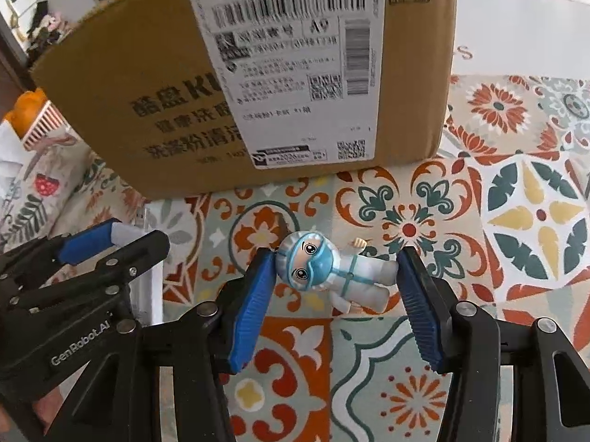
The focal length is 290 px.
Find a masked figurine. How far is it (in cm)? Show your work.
Location: (331, 270)
Edge pixels: (276, 252), (389, 294)
Apparent size = sqrt((389 - 276)^2 + (294 - 252)^2) = 121 px
True size: about 4.7 cm
Distance = focal length * true size / apparent size = 290 * 4.7 / 121 = 11.3 cm
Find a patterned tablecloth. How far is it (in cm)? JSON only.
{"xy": [542, 223], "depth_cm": 15.0}
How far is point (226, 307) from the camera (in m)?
0.075
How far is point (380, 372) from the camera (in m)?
0.125
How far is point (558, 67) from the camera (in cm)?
22.5
